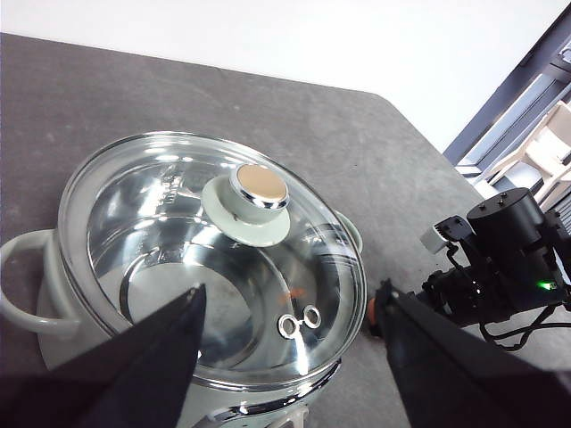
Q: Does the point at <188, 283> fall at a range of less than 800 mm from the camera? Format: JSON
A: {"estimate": true}
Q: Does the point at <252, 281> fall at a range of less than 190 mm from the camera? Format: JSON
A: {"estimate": false}
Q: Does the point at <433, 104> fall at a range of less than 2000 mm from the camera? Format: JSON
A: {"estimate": true}
